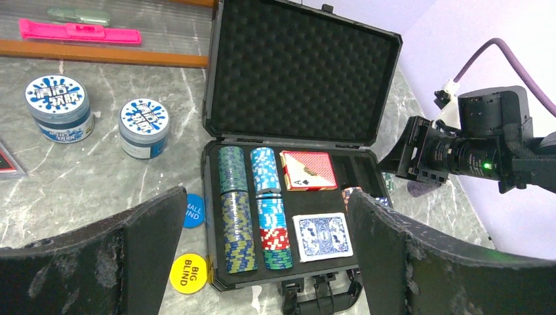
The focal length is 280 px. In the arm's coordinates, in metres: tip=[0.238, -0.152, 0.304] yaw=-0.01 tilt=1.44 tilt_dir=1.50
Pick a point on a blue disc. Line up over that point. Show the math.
Blue disc: at (193, 220)
Spot straight below the gripper: (182, 272)
Gap right in the picture ≈ 0.004 m
Gap up in the picture ≈ 0.072 m
Picture right, in the arm's axes = (cos(yaw), sin(yaw)) = (cos(-0.01), sin(-0.01)) = (1.000, -0.010)
Picture up, in the arm's axes = (-sin(yaw), cos(yaw)) = (0.010, 1.000)
Move = gap right · picture right + gap up · picture up = 0.004 · (1.000, -0.010) + 0.072 · (0.010, 1.000) = (0.005, 0.072) m
New position = tip + move = (0.238, -0.152) + (0.005, 0.072) = (0.243, -0.080) m
Distance to move = √(0.005² + 0.072²) = 0.072 m
Lined up already (within 0.02 m)? 0.072 ≥ 0.02, so no
